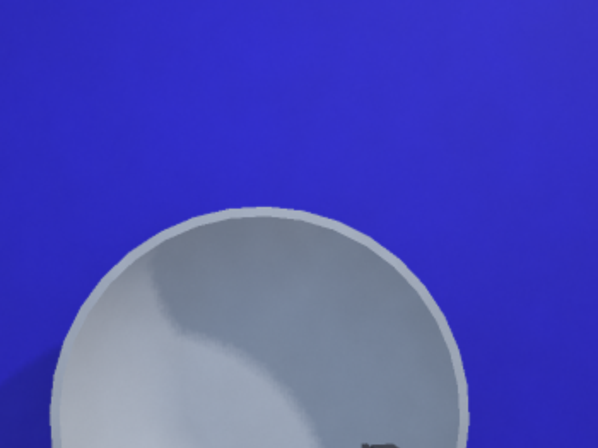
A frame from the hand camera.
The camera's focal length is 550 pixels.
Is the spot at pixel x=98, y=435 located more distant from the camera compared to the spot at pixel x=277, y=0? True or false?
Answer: false
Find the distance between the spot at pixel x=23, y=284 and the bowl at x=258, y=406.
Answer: about 0.100 meters
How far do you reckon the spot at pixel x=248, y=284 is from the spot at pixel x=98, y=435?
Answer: about 0.074 meters
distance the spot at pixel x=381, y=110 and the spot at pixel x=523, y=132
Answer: about 0.055 meters
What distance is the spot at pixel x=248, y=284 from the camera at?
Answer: about 0.200 meters
